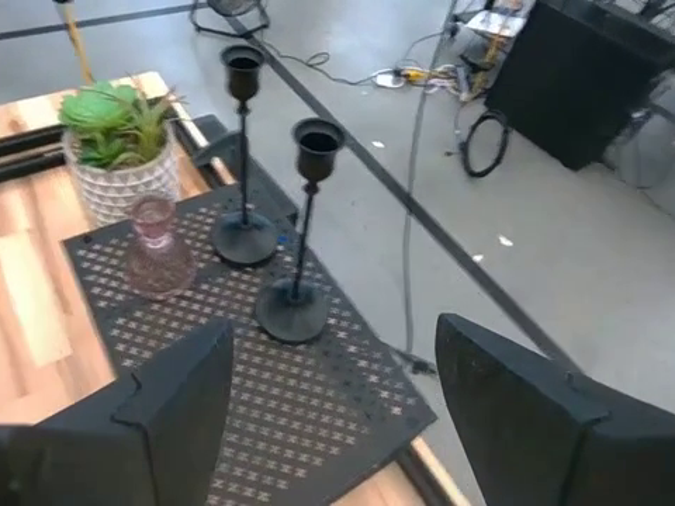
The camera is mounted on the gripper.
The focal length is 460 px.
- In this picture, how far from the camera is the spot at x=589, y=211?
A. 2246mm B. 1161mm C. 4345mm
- A
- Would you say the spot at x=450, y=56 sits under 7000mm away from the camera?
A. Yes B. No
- A
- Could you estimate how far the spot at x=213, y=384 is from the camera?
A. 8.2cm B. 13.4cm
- A
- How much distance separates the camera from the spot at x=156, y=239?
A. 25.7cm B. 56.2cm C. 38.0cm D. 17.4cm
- C
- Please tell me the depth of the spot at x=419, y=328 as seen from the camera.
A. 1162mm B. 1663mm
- B
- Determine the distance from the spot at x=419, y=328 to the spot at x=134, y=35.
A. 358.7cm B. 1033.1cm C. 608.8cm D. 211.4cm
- D
